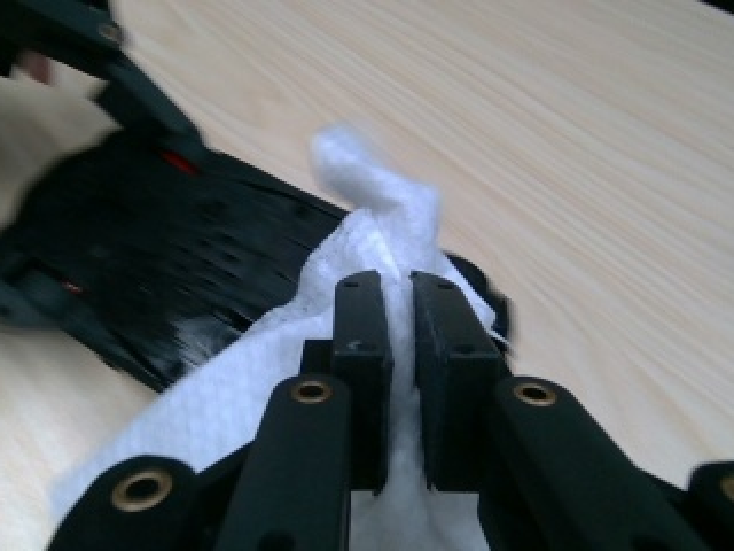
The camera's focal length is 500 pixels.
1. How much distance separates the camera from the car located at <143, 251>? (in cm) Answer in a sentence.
In this image, the depth of the car located at <143, 251> is roughly 14.1 centimeters.
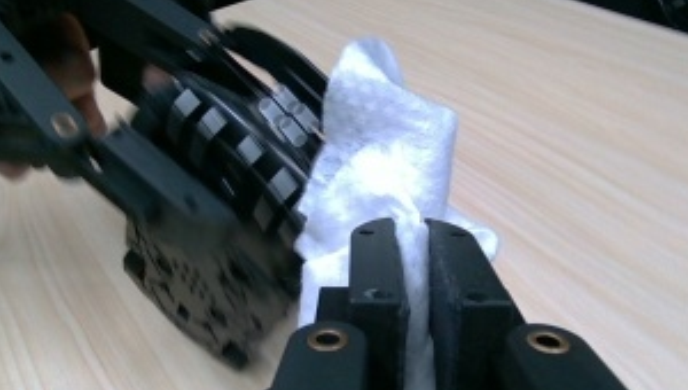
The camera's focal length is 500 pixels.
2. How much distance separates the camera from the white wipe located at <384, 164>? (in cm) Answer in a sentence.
In this image, the depth of the white wipe located at <384, 164> is roughly 11.9 centimeters.
